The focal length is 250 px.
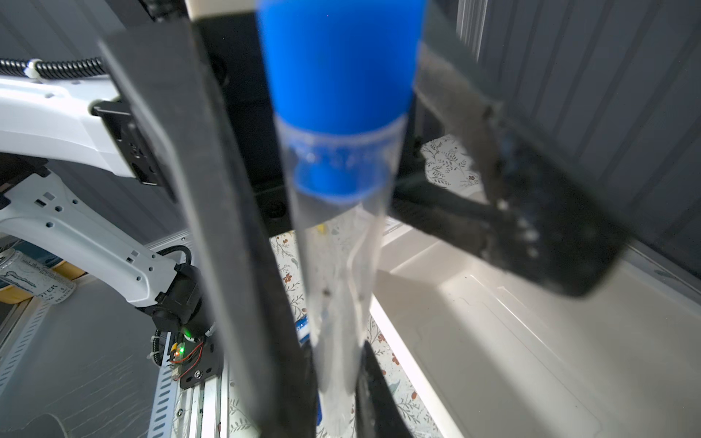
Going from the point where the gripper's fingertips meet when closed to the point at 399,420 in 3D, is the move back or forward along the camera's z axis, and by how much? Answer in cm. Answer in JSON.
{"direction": "back", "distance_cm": 3.5}

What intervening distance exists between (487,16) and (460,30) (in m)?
0.058

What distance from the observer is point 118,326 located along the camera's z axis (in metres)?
0.526

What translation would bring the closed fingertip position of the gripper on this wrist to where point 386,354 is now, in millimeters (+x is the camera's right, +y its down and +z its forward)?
(77, 157, 291)

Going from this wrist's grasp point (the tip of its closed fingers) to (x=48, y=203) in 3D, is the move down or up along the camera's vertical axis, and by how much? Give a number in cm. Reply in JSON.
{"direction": "up", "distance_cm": 6.1}

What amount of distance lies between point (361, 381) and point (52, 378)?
740 mm

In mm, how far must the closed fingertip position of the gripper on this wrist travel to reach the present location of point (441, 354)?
346

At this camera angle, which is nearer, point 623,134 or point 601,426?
point 601,426

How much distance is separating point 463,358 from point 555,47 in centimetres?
54.5

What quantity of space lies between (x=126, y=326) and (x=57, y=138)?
50.5 centimetres

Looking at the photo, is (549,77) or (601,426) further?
(549,77)

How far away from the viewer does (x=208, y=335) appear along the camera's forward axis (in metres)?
0.456

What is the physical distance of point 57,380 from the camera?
47.2cm

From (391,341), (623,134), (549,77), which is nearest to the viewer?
(391,341)

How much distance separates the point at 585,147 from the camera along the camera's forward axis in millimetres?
470

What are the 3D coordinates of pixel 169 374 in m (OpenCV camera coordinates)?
(-0.299, 0.267, 0.435)

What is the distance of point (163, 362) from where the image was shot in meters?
0.455

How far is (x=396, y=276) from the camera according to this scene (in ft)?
1.163

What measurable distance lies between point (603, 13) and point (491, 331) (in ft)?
1.613

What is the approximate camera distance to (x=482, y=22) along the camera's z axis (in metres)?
0.577

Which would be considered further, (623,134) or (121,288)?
(623,134)

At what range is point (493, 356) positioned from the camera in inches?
13.81

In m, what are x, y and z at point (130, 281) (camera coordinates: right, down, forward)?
(-0.294, 0.091, 0.348)

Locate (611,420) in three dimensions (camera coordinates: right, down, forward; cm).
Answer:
(31.7, 22.4, 28.5)

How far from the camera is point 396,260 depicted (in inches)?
13.29

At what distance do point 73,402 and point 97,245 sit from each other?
1.141ft

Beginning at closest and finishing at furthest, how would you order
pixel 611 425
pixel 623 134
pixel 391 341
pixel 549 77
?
pixel 391 341, pixel 611 425, pixel 623 134, pixel 549 77
